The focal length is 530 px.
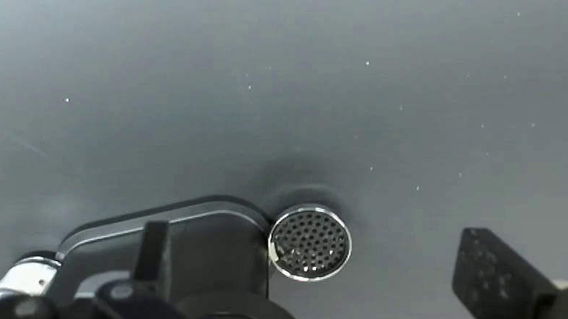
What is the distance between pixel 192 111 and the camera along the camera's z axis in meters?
0.57

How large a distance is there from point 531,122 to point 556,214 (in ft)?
0.38

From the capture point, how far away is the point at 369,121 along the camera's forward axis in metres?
0.58

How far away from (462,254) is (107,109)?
0.47m

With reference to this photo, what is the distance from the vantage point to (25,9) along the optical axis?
1.719 ft

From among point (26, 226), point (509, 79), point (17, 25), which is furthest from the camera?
point (26, 226)

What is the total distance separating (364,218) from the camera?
2.028 ft

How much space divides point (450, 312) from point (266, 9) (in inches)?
16.55

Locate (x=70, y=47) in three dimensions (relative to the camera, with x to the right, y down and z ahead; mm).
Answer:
(-223, -118, 539)

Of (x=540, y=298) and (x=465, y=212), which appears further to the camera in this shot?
(x=465, y=212)

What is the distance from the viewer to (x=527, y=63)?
0.56 meters

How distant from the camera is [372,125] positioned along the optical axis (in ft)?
1.91

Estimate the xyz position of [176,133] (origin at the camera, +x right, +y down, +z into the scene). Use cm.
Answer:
(-11.9, -2.9, 57.5)

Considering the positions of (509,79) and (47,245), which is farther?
(47,245)

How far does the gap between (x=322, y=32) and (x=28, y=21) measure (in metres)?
0.30

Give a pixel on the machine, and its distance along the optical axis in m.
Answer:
(217, 249), 0.534 m

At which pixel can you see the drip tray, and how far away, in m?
(310, 243), 0.585 m

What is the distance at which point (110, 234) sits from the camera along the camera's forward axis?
1.968ft

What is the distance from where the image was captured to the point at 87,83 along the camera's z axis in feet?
1.81
